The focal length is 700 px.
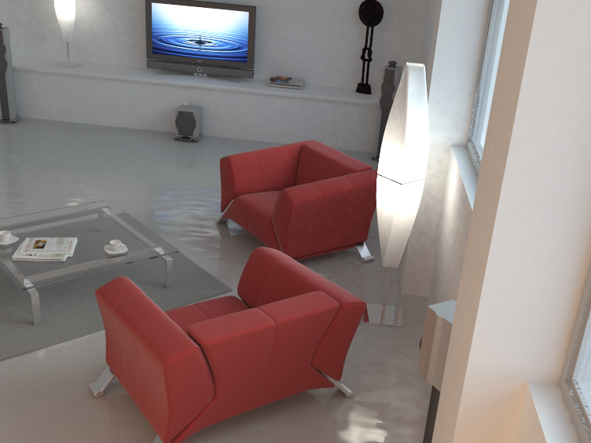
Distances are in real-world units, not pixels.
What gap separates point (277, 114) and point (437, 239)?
412 cm

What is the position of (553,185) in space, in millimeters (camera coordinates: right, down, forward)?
(742, -103, 1969)

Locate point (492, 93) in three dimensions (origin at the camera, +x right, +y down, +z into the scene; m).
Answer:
(1.18, -0.77, 4.13)

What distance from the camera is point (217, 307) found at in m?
4.14

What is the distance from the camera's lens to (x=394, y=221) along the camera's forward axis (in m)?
4.54

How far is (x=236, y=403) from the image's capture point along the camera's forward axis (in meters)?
3.54

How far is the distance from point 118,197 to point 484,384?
16.7 feet

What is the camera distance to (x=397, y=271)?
5632mm

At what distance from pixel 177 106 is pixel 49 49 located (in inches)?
77.9

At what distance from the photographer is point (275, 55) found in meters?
8.99

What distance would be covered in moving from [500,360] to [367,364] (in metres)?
2.22

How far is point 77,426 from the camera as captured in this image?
12.2ft

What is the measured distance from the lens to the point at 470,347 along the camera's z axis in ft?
7.24

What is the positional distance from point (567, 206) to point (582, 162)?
14cm

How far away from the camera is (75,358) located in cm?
427

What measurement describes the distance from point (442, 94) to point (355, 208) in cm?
129

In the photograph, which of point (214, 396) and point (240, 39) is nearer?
point (214, 396)

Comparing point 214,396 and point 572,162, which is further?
point 214,396

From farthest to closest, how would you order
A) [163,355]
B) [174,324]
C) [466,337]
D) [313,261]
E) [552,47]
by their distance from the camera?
[313,261]
[174,324]
[163,355]
[466,337]
[552,47]

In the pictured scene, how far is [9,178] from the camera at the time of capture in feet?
23.0

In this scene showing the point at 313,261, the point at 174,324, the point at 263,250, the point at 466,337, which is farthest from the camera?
the point at 313,261

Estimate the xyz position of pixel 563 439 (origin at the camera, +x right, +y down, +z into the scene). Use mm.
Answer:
(775, 630, 1961)
